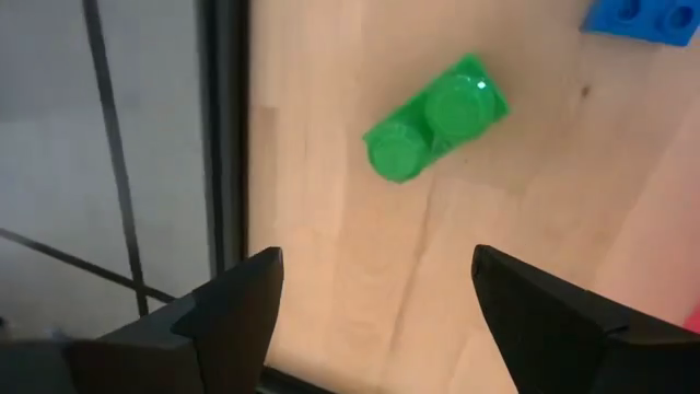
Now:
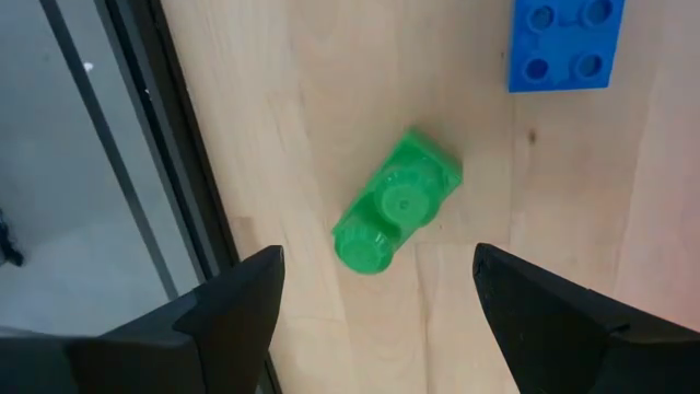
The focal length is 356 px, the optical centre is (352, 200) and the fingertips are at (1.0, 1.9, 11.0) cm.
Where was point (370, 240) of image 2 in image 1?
[410, 141]
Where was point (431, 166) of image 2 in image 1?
[489, 86]
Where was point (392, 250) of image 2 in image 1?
[428, 159]
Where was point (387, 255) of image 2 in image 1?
[419, 164]
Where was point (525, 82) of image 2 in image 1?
[612, 20]
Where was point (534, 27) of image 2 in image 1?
out of view
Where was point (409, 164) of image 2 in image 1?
[473, 77]
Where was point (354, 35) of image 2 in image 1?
out of view
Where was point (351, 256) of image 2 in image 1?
[384, 157]
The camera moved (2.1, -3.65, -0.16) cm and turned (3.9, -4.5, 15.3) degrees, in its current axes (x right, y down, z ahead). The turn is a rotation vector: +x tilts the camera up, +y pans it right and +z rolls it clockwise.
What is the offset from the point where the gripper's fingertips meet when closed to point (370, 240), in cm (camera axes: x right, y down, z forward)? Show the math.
Match in image 1: (410, 141)
Lens distortion: small
With the camera's turn undone = (410, 141) rotated by (-3.9, 4.5, -15.3) degrees = (423, 148)
Disparity in y = 148 - 240 = -92 px
Pixels from centre = 148 - 200 = -52 px
Depth = (focal length * move down - pixels from centre * move ahead) / disparity = (356 * (-3.65) - (-52) * (-0.16)) / (-92) = (-1299.4 - 8.32) / (-92) = -1307.72 / (-92) = 14.2 cm
Right of the camera = (x - centre x) * depth / focal length = (370 - 352) * 14.2 / 356 = 0.7 cm
Down from the camera = (y - centre y) * depth / focal length = (240 - 200) * 14.2 / 356 = 1.6 cm
From the fingertips = (right, down, depth) - fingertips = (0.7, 1.6, 14.2) - (1.0, 1.9, 11.0) = (-0.3, -0.3, 3.2) cm
Would the fingertips close on that exact spot? no
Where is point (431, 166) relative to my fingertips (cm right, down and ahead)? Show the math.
Match in image 1: (489, 86)
Lens distortion: small
With the camera's turn undone = (489, 86) rotated by (-3.9, 4.5, -15.3) degrees = (486, 73)
Disparity in y = 73 - 166 = -93 px
Pixels from centre = 73 - 200 = -127 px
Depth = (focal length * move down - pixels from centre * move ahead) / disparity = (356 * (-3.65) - (-127) * (-0.16)) / (-93) = (-1299.4 - 20.32) / (-93) = -1319.72 / (-93) = 14.2 cm
Right of the camera = (x - centre x) * depth / focal length = (431 - 352) * 14.2 / 356 = 3.2 cm
Down from the camera = (y - centre y) * depth / focal length = (166 - 200) * 14.2 / 356 = -1.4 cm
From the fingertips = (right, down, depth) - fingertips = (3.2, -1.4, 14.2) - (1.0, 1.9, 11.0) = (2.2, -3.3, 3.2) cm
Would the fingertips close on that exact spot? no
